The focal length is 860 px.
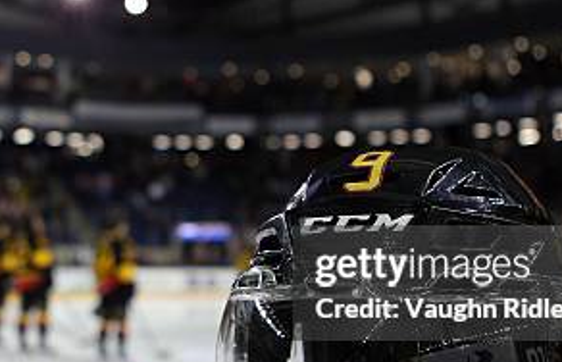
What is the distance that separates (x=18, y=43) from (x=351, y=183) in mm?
21781

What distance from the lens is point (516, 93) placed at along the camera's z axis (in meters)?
23.2

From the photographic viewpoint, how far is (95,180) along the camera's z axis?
26700 mm

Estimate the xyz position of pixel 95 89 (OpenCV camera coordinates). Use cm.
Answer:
(-562, -277, 2555)

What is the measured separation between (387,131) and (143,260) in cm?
869

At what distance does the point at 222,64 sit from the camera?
24.9 m

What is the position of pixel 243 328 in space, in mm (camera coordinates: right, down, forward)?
(-54, 206, 1213)

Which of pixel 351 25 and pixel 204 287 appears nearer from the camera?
pixel 204 287

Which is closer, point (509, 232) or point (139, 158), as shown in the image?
point (509, 232)

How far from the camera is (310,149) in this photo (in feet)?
92.9

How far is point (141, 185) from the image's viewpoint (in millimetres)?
27437

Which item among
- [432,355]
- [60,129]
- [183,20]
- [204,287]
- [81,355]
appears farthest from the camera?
[183,20]

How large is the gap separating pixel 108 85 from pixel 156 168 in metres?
3.66

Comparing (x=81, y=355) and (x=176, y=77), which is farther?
(x=176, y=77)

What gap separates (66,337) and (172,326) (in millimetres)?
2202

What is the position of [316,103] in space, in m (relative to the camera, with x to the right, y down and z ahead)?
(1.05, -2.35, 26.14)

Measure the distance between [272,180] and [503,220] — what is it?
88.5 feet

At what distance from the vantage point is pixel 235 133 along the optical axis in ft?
87.1

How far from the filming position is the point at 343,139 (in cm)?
2667

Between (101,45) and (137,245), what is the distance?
19.1 ft

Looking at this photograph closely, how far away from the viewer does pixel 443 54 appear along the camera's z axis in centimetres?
2329

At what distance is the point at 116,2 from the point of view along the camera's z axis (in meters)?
23.1

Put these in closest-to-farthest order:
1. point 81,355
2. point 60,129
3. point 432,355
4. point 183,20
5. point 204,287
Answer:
1. point 432,355
2. point 81,355
3. point 204,287
4. point 60,129
5. point 183,20
